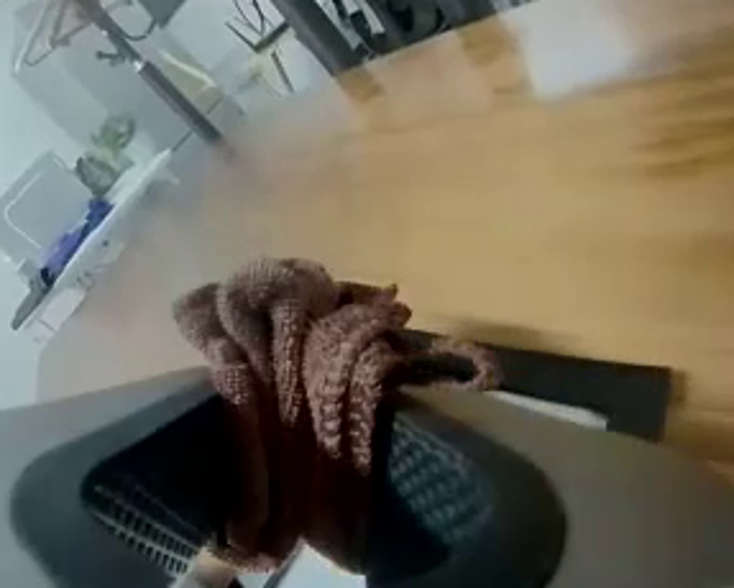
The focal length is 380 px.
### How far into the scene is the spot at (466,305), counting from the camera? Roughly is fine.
176 millimetres, roughly.

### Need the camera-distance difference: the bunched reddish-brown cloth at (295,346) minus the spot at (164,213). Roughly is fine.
Roughly -505 millimetres.

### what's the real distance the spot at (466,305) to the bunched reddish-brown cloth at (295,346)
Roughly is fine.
Straight line: 104 millimetres.

